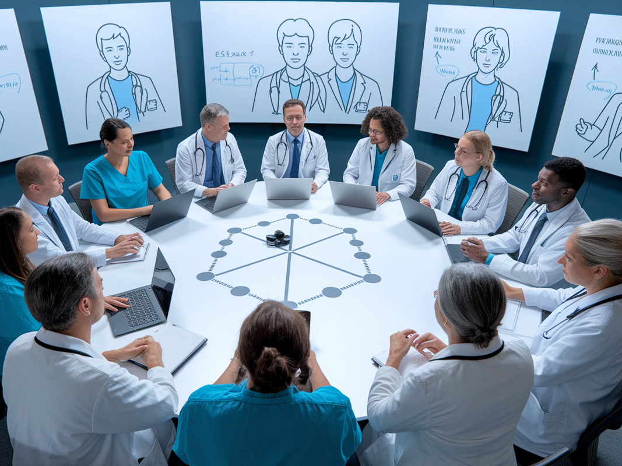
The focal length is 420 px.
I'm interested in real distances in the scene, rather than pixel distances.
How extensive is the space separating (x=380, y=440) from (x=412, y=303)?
0.67 m

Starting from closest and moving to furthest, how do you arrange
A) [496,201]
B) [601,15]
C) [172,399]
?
[172,399] < [496,201] < [601,15]

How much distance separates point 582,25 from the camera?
398 cm

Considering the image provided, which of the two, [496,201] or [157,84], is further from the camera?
[157,84]

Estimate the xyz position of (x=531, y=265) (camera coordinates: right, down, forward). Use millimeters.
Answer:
(1199, 176, 2364)

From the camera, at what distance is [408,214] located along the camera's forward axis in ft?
9.69

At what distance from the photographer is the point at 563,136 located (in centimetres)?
420

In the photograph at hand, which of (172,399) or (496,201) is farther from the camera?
(496,201)

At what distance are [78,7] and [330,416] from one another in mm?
4561

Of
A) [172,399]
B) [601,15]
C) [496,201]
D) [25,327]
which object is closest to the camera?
[172,399]

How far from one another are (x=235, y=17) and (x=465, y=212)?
3.36 m

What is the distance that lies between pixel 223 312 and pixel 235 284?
9.5 inches

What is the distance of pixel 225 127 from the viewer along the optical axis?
11.6ft

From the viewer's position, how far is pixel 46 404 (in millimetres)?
1256

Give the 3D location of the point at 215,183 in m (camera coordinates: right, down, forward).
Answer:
(-0.86, -0.44, 3.76)

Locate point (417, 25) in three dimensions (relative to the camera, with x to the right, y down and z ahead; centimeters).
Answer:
(118, -231, 477)

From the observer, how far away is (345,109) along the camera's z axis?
5.05 m

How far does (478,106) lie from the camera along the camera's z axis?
4.59 m

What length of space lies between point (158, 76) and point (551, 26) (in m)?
4.02

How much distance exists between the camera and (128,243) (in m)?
2.43

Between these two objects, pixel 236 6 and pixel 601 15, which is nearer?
pixel 601 15

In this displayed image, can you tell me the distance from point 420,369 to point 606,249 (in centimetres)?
89

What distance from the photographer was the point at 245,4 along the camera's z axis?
4652mm
